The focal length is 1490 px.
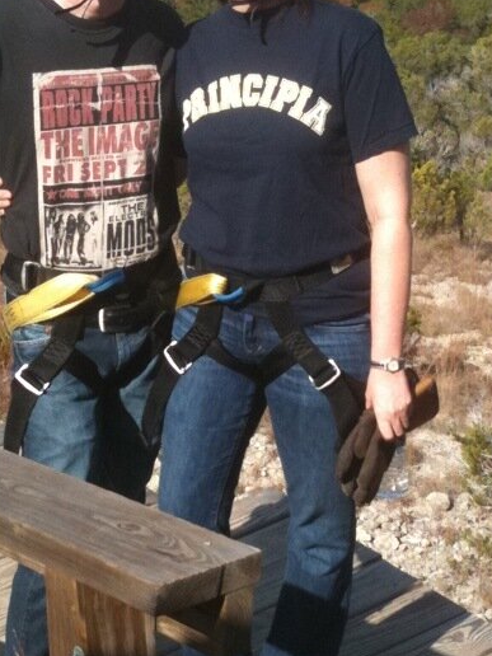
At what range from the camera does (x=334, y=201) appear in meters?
2.52

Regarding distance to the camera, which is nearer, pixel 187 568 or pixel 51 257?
pixel 187 568

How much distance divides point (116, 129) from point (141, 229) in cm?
19

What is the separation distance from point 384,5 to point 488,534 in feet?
79.3

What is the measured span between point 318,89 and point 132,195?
0.39 metres

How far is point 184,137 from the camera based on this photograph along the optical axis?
2.55m

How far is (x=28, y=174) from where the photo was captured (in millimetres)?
2525

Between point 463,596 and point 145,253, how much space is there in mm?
2505

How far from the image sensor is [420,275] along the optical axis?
8677 mm

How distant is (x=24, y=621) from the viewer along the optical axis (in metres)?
2.65

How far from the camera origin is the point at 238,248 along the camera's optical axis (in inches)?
99.5

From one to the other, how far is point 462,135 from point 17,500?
11.1 meters

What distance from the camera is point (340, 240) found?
254 cm

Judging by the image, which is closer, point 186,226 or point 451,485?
point 186,226

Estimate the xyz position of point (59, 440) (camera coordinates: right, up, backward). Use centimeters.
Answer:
(-33, -20, -259)

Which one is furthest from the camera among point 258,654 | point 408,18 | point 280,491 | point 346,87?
point 408,18

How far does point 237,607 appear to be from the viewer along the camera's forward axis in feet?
4.83

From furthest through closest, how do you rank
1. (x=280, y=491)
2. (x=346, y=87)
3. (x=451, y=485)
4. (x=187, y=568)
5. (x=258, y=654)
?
(x=451, y=485)
(x=280, y=491)
(x=258, y=654)
(x=346, y=87)
(x=187, y=568)

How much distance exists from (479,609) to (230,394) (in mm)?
2325

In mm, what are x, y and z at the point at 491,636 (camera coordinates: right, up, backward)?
(556, -699, -3372)

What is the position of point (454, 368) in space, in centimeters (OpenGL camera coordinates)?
(96, -18, -684)

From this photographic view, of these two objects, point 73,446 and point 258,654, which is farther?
point 258,654

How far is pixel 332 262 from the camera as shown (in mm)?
2550
